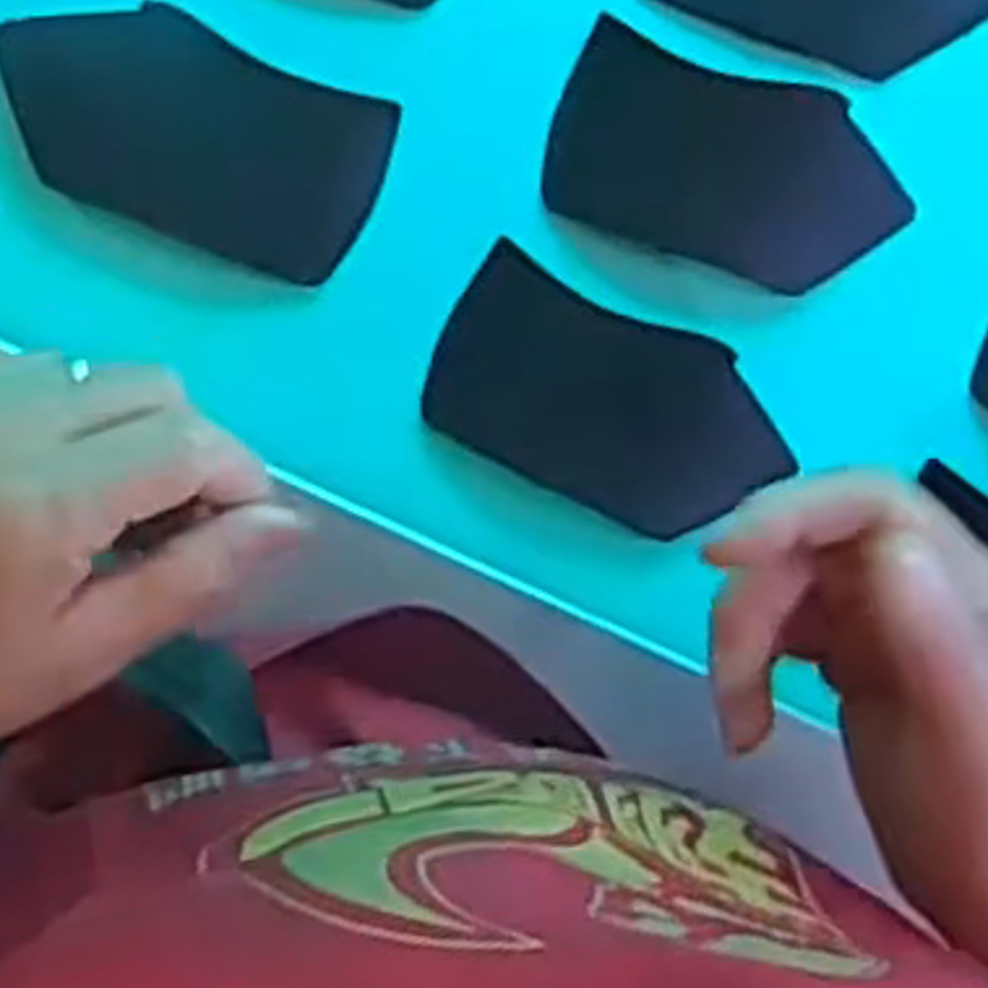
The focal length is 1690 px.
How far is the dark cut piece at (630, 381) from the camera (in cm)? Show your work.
Opposite edges: (455, 303), (795, 471)
True span ≈ 13.2 cm
Apparent span = sqrt((795 - 455)^2 + (471 - 303)^2) = 379 px
Distance from the camera = focal length * true span / apparent span = 1690 * 13.2 / 379 = 58.9 cm
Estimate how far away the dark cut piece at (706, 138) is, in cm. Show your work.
Opposite edges: (558, 103), (912, 220)
True span ≈ 13.0 cm
Apparent span = sqrt((912 - 558)^2 + (220 - 103)^2) = 373 px
Distance from the camera = focal length * true span / apparent span = 1690 * 13.0 / 373 = 58.9 cm
